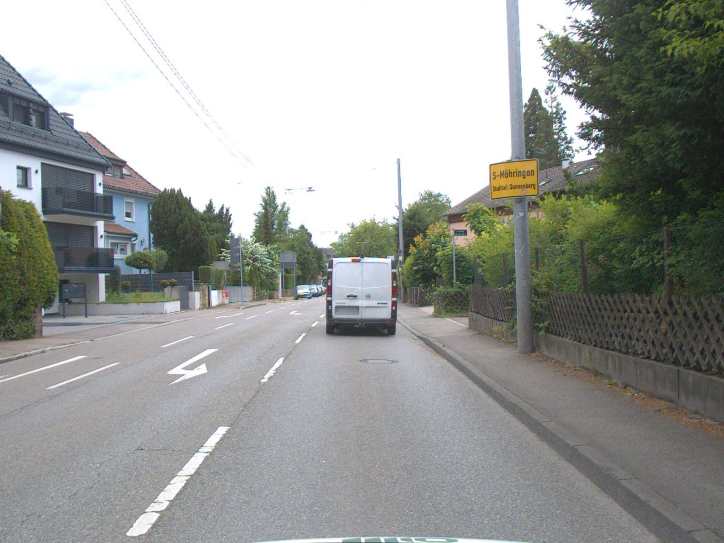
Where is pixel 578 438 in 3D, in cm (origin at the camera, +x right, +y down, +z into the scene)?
(186, 137, 630)

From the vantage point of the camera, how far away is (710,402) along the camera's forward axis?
22.0 feet

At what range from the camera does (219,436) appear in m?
6.84

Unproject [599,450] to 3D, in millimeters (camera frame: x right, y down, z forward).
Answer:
(1890, 1356, 5828)

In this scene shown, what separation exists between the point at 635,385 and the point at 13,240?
15.5 meters

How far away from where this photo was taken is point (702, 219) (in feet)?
23.6

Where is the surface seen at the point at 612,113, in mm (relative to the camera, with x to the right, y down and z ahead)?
(2927, -1760, 8520)

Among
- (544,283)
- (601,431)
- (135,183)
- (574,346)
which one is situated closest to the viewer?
(601,431)

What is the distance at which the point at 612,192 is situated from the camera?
1045 centimetres

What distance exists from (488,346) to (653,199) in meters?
5.30

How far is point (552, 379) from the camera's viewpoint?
9.40 m

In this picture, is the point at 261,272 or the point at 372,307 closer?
the point at 372,307

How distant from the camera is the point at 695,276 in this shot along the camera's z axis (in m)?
7.27

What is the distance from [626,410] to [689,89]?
117 inches

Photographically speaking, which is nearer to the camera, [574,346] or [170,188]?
[574,346]

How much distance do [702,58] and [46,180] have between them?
34120 mm

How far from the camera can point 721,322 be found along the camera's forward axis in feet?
21.3

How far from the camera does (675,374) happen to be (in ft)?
24.2

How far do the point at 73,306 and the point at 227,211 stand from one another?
4008 centimetres

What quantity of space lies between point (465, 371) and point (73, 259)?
30283mm

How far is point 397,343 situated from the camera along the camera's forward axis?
644 inches

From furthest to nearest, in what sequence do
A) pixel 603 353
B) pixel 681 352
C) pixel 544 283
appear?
pixel 544 283
pixel 603 353
pixel 681 352

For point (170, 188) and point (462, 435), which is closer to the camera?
point (462, 435)
